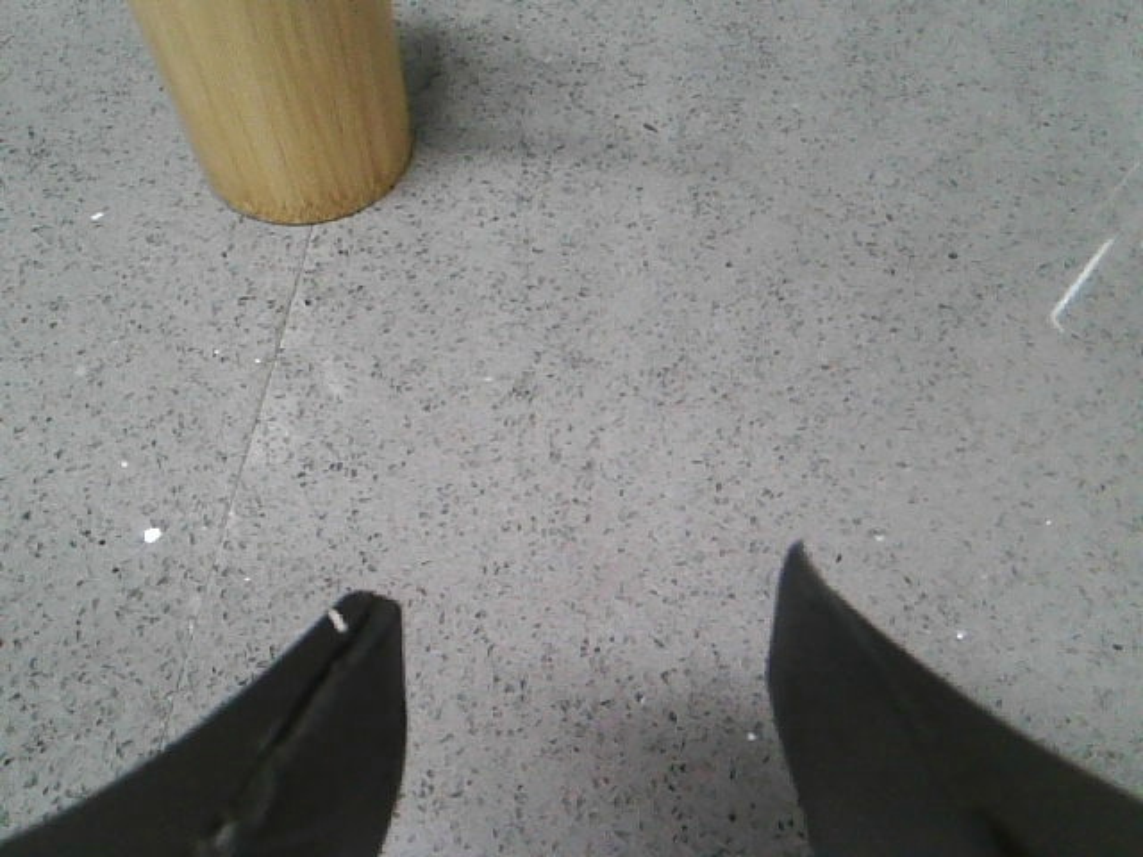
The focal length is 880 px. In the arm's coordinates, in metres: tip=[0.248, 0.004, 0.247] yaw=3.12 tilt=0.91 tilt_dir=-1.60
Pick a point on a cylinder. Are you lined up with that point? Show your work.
Cylinder: pixel (288, 99)
Where the gripper would land if lowered vertically: (587, 802)
Error right in the picture ≈ -0.089 m
Error up in the picture ≈ 0.196 m
Picture right, in the arm's axes = (cos(yaw), sin(yaw)) = (cos(3.12), sin(3.12)) = (-1.000, 0.022)
Picture up, in the arm's axes = (-sin(yaw), cos(yaw)) = (-0.022, -1.000)
Move = error right * picture right + error up * picture up = -0.089 * (-1.000, 0.022) + 0.196 * (-0.022, -1.000) = (0.085, -0.198) m
New position = tip + move = (0.248, 0.004) + (0.085, -0.198) = (0.333, -0.194) m
Length of the move = sqrt(0.085^2 + (-0.198)^2) = 0.215 m
Lined up (within 0.02 m)? 0.215 >= 0.02, so no
